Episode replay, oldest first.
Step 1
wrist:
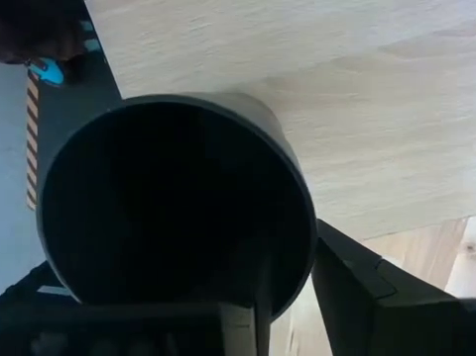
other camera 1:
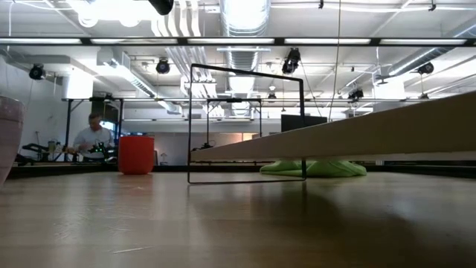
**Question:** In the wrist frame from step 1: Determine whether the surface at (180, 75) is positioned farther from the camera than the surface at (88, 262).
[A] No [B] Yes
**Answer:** B

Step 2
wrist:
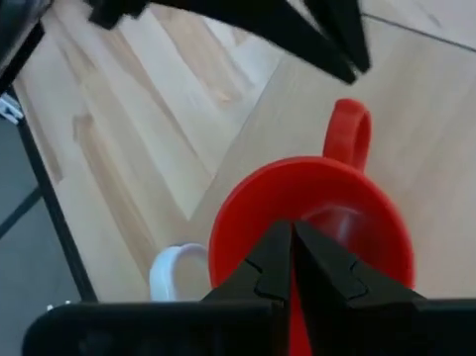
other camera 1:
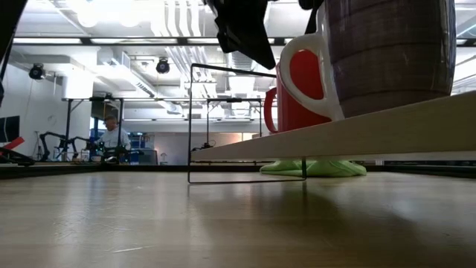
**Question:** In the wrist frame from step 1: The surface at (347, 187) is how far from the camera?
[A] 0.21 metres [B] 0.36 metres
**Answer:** A

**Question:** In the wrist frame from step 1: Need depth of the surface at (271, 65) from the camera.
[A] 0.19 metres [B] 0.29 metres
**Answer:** A

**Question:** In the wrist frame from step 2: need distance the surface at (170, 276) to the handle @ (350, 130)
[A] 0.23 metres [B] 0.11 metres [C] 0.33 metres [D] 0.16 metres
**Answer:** B

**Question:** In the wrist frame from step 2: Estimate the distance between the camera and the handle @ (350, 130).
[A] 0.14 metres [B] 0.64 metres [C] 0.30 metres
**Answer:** A

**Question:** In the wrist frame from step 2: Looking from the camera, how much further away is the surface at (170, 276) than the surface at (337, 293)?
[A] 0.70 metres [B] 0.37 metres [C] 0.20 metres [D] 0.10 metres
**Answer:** D

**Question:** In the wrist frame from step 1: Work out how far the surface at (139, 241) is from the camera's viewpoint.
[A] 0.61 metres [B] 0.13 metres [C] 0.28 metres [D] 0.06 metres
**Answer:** B

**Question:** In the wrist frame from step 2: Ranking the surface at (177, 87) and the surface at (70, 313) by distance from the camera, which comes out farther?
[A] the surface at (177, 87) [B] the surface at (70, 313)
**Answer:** A

